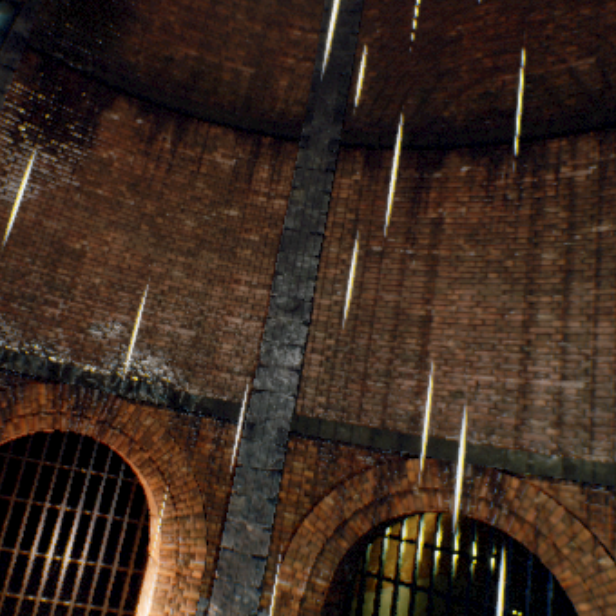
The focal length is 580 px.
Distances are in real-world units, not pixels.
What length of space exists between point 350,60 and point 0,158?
20.3 ft

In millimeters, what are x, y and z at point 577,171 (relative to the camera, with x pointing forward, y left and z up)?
(8974, -3829, 1993)

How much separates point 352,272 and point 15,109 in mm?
5925

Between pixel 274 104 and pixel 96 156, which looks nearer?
pixel 96 156

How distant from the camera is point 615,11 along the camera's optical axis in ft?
30.4

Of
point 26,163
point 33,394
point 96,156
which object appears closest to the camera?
point 33,394

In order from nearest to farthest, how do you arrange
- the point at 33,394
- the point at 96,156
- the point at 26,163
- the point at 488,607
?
the point at 33,394, the point at 26,163, the point at 96,156, the point at 488,607

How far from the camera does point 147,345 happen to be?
8927 millimetres

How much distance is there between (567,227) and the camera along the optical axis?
28.8 feet

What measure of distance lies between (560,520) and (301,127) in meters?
7.13

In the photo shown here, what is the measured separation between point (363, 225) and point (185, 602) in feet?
20.8

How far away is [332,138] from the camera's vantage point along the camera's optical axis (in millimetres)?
10124

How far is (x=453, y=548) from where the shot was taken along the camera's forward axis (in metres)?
10.5

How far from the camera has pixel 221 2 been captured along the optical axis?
10393 millimetres

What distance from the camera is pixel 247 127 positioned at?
10151 mm

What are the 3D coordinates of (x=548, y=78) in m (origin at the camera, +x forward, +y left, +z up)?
(9.62, -3.69, 3.60)

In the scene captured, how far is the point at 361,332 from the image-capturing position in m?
9.26

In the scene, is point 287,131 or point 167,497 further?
point 287,131

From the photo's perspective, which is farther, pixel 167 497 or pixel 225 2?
pixel 225 2

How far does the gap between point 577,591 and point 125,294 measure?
23.5 ft

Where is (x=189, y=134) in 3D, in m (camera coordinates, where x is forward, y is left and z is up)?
(9.94, 2.11, 3.04)

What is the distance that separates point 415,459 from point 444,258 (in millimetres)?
3108

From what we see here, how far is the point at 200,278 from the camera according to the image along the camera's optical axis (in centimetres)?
941
